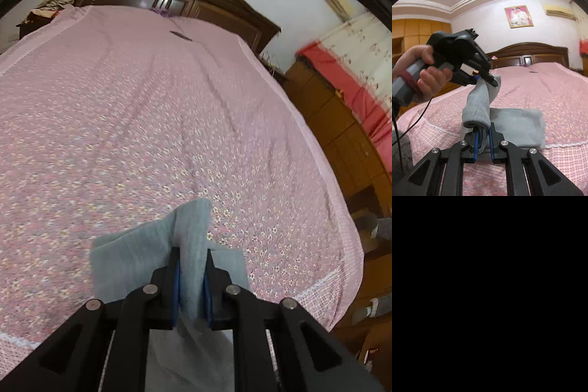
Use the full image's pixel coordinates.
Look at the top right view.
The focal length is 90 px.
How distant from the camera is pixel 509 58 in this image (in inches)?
77.19

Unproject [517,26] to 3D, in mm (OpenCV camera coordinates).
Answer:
(694, -1725, 1681)

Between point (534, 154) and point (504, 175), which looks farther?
point (504, 175)

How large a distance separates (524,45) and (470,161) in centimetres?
226.9

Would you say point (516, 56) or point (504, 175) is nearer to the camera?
point (504, 175)

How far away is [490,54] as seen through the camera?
2.096 meters

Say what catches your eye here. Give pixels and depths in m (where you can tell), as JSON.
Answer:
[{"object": "bed", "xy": [553, 93]}, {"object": "dark wooden headboard", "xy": [528, 54], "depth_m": 1.815}]

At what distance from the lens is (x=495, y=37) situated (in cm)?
196.2

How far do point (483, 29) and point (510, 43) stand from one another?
0.836m

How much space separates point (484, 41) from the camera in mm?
2080

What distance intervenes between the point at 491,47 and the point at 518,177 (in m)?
2.434

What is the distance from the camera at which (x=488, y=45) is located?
6.846 feet

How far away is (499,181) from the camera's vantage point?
85 mm

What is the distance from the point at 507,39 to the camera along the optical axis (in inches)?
74.54

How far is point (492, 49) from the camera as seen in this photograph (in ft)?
6.874

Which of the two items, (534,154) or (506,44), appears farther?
(506,44)

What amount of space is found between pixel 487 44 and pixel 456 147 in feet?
8.067

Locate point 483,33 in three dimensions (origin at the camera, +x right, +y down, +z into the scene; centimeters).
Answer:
(-12.2, -168.4, 199.9)
